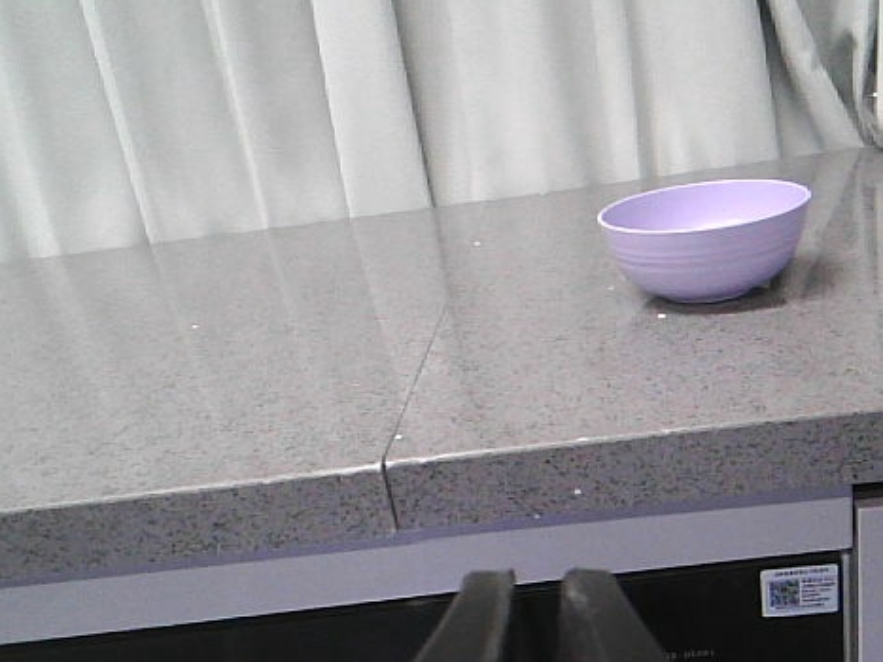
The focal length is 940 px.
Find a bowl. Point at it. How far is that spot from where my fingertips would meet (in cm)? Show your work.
Where the fingertips would meet: at (538, 639), depth ≈ 12.0 cm
Bowl: at (711, 241), depth ≈ 54.4 cm
Forward = object depth − fingertip depth = 54.4 − 12.0 = 42.4 cm
Right of the fingertips ≈ 10.0 cm
Down from the fingertips ≈ -12.5 cm
Straight-line distance = √(forward² + right² + down²) = √(42.4² + 10.0² + (-12.5)²) = 45.3 cm
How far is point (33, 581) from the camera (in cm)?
49.5
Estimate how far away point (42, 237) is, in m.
1.078
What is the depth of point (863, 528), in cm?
47.4
